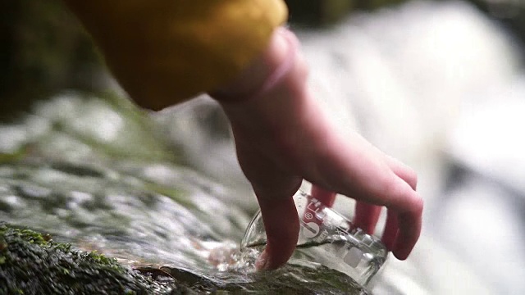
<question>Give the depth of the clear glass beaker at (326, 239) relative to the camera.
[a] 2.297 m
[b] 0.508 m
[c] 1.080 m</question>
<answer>b</answer>
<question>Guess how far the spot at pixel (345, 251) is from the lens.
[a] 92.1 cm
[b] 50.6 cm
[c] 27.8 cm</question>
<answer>b</answer>
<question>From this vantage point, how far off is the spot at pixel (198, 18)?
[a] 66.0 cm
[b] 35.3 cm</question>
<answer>b</answer>
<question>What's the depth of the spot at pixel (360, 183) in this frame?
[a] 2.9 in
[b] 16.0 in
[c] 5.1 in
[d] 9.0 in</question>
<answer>b</answer>
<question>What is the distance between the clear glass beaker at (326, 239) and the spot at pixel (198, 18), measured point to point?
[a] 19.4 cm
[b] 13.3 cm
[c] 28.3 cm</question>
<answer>a</answer>
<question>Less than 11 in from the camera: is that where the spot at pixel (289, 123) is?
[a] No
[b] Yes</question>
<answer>a</answer>
